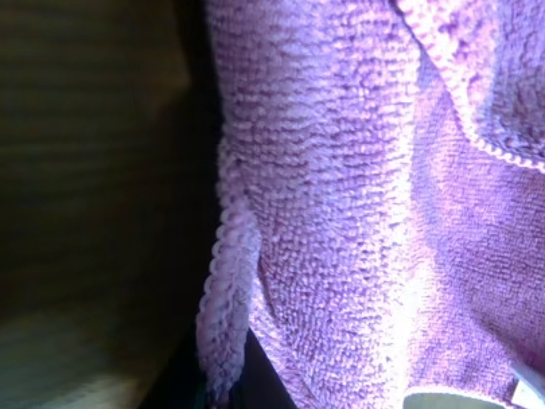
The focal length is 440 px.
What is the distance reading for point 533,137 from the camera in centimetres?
11.9

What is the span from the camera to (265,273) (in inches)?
3.42

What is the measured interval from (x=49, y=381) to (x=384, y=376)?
7.1cm

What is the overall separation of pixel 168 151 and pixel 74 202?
0.020 m

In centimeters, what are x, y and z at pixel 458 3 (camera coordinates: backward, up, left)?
(-7.8, 3.5, -3.2)

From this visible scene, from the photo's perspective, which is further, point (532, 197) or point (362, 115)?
point (532, 197)

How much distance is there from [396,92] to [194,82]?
0.118ft

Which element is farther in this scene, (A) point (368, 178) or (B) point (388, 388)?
(B) point (388, 388)

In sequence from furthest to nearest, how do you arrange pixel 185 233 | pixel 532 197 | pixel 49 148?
pixel 532 197
pixel 185 233
pixel 49 148

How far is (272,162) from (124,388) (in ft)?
0.197

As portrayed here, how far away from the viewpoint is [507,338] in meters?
0.188

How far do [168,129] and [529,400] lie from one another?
0.196 metres

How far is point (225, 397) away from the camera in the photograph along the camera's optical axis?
70mm

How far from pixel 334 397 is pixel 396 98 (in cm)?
6.6

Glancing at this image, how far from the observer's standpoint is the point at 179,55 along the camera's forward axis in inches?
3.05

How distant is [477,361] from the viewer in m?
0.190

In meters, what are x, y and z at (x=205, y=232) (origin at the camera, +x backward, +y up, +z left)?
(-0.096, -0.006, 0.015)

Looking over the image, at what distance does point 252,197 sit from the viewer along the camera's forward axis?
3.20 inches

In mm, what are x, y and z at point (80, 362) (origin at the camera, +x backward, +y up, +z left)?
(-83, -31, 38)

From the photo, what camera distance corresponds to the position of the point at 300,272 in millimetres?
85

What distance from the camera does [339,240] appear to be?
0.082 m

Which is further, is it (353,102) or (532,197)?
(532,197)

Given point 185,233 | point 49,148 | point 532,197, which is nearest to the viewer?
point 49,148
